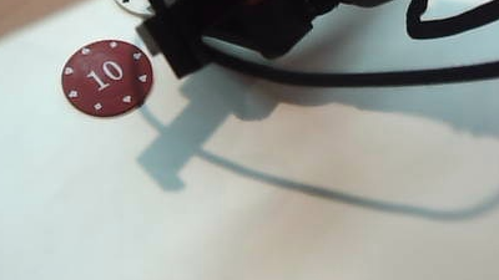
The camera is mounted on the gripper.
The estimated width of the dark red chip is 0.038 metres.
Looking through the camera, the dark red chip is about 0.243 metres away.
